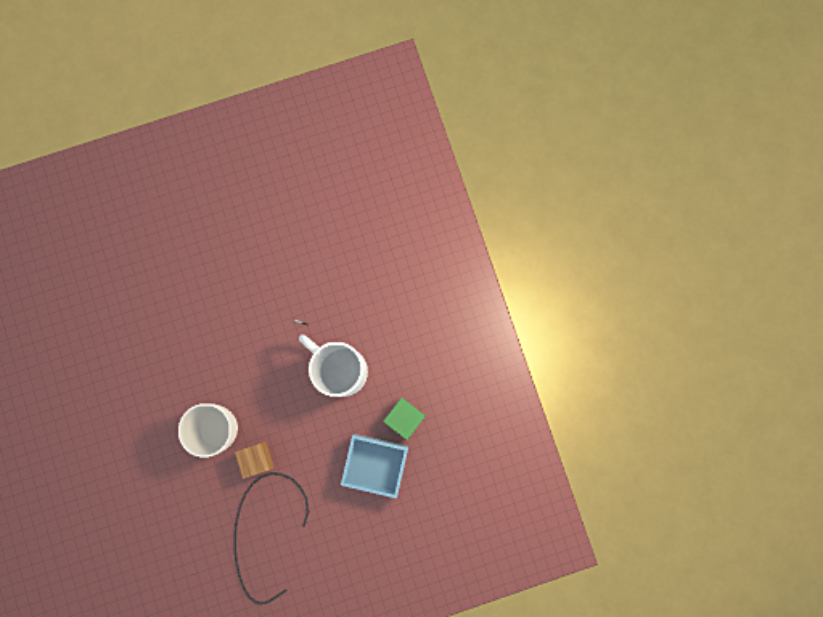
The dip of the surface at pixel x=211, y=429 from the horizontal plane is 1 deg.
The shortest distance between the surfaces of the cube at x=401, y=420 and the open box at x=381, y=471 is 10 mm.
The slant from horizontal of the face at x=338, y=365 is 0 deg.
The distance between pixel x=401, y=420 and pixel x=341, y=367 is 121 mm.
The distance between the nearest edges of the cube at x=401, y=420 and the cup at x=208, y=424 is 203 mm.
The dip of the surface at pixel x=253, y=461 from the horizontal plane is 0 deg.
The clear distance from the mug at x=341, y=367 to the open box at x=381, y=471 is 55 mm.
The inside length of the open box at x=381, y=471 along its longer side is 71 mm.
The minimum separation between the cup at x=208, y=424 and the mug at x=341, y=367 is 124 mm.
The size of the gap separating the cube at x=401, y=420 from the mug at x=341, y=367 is 54 mm.
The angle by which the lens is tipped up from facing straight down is 7 deg.
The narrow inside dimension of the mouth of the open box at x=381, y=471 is 61 mm.
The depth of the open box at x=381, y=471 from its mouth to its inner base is 40 mm.
